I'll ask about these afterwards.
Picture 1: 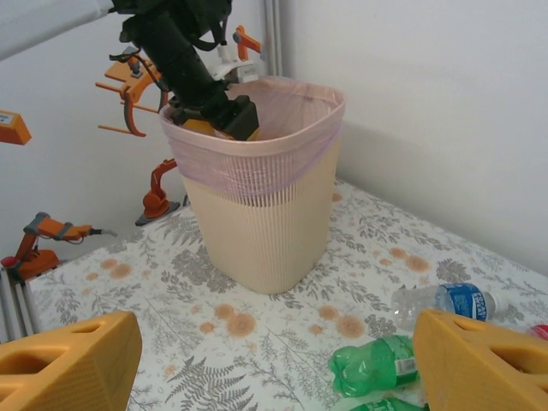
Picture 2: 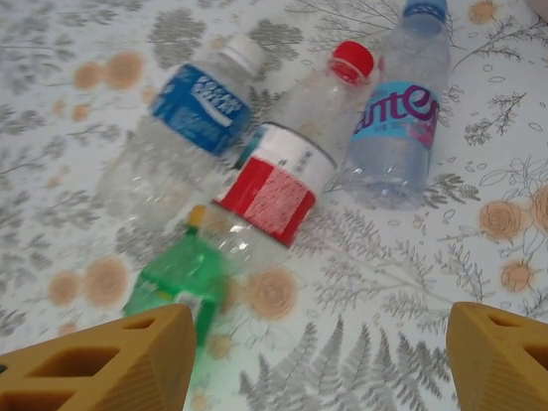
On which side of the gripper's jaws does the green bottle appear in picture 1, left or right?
right
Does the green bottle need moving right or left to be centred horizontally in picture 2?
right
